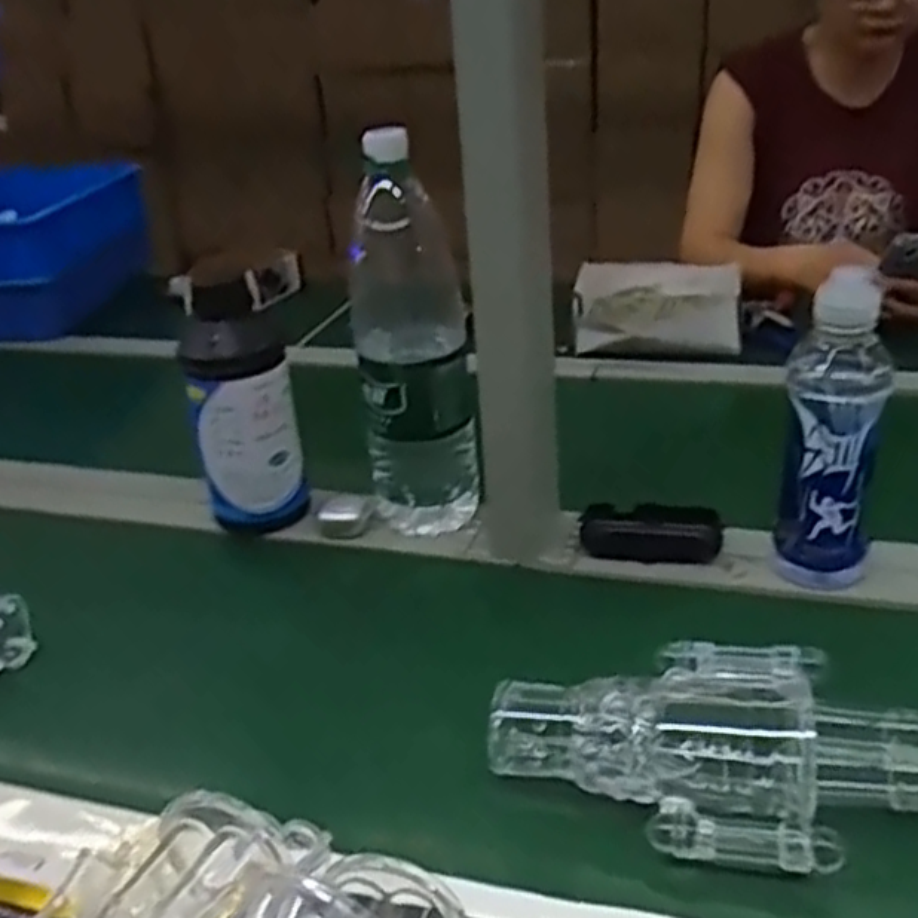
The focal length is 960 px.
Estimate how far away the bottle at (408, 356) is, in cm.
78.3
